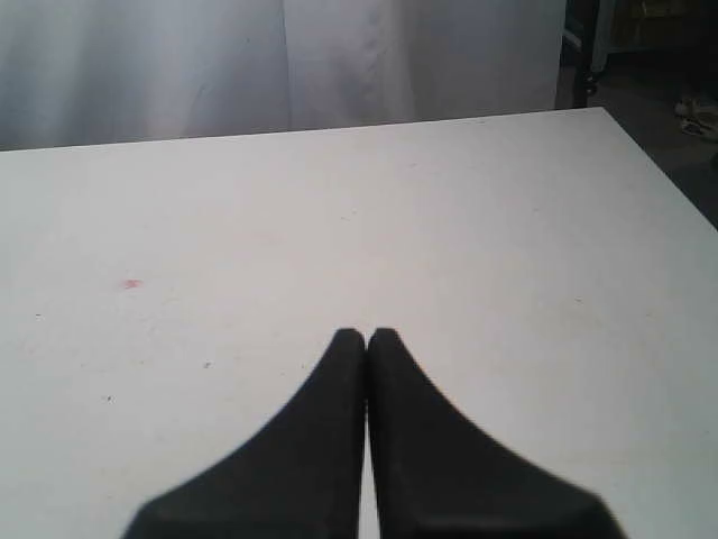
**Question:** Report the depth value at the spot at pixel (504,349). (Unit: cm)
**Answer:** 35.7

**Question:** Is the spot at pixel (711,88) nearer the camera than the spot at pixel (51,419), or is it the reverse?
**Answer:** spot at pixel (51,419)

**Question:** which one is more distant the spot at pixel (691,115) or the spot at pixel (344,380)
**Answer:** spot at pixel (691,115)

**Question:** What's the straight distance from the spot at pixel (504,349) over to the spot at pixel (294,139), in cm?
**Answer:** 39.1

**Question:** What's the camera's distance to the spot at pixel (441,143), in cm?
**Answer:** 61.5

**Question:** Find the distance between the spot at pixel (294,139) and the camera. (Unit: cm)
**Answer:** 65.3

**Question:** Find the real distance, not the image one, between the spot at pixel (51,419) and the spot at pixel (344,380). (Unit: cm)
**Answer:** 31.9

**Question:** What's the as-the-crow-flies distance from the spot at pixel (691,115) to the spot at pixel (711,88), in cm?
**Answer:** 16.5

